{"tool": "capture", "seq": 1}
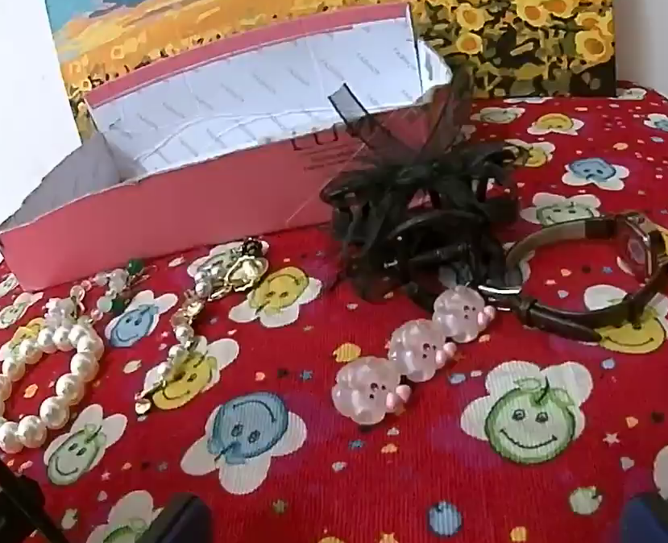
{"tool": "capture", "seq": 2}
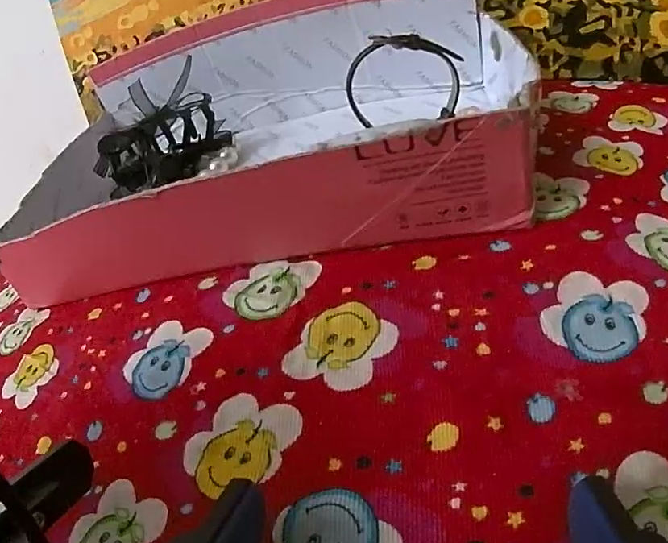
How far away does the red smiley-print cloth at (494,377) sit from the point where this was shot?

14.0cm.

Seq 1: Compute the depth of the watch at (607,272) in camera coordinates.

17.1cm.

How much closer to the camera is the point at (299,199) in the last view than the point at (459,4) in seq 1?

14.9cm.

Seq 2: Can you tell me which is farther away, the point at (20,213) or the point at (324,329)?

The point at (20,213).

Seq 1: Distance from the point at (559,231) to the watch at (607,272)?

2.6cm.

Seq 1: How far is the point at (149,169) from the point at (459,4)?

28.8cm.

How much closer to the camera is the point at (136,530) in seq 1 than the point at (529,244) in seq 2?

5.1cm.

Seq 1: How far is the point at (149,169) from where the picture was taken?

41.3cm.

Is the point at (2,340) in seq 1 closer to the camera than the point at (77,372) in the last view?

No.

